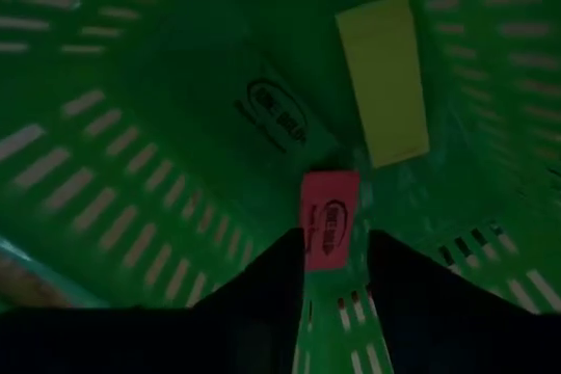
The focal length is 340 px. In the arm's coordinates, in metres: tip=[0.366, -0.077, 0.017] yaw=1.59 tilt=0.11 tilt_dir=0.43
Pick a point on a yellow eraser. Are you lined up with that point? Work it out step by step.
Yellow eraser: at (377, 31)
Where the gripper would land: (338, 227)
Gap right in the picture ≈ 0.009 m
Gap up in the picture ≈ 0.064 m
Picture right, in the arm's axes = (cos(yaw), sin(yaw)) = (cos(1.59), sin(1.59)) = (-0.019, 1.000)
Picture up, in the arm's axes = (-sin(yaw), cos(yaw)) = (-1.000, -0.019)
Move = gap right × picture right + gap up × picture up = 0.009 × (-0.019, 1.000) + 0.064 × (-1.000, -0.019) = (-0.064, 0.008) m
Target = tip + move = (0.366, -0.077) + (-0.064, 0.008) = (0.302, -0.069) m
Distance to move = √((-0.064)² + 0.008²) = 0.064 m
Lined up (within 0.02 m)? 0.064 ≥ 0.02, so no
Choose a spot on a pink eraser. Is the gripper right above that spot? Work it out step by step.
Pink eraser: at (328, 191)
Where the gripper would land: (338, 227)
Gap right in the picture ≈ -0.004 m
Gap up in the picture ≈ 0.014 m
Picture right, in the arm's axes = (cos(yaw), sin(yaw)) = (cos(1.59), sin(1.59)) = (-0.019, 1.000)
Picture up, in the arm's axes = (-sin(yaw), cos(yaw)) = (-1.000, -0.019)
Move = gap right × picture right + gap up × picture up = -0.004 × (-0.019, 1.000) + 0.014 × (-1.000, -0.019) = (-0.014, -0.004) m
Target = tip + move = (0.366, -0.077) + (-0.014, -0.004) = (0.352, -0.081) m
Distance to move = √((-0.014)² + (-0.004)²) = 0.015 m
Lined up (within 0.02 m)? 0.015 < 0.02, so yes
